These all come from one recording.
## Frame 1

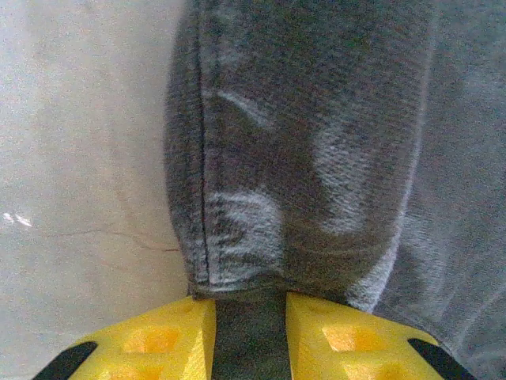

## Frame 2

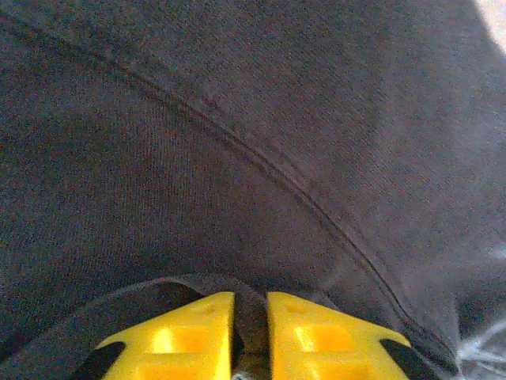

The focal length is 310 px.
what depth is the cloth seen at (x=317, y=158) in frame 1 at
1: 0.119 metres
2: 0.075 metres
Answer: 2
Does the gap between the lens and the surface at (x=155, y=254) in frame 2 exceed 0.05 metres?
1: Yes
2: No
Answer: 1
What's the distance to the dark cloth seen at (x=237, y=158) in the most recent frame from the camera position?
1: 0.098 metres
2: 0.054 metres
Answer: 1
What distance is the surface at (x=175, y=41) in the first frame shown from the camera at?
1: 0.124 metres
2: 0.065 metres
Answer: 2
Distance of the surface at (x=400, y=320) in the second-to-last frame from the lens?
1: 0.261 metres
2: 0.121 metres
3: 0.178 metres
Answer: 2
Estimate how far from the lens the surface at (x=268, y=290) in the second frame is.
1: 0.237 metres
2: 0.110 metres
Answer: 2
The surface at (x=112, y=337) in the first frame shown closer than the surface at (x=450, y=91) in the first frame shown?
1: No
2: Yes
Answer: 2
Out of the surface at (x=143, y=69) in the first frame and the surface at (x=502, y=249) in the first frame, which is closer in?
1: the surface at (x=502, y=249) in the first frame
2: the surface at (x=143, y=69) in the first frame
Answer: 2
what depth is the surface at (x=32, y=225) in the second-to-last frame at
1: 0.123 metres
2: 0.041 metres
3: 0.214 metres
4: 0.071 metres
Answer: 4
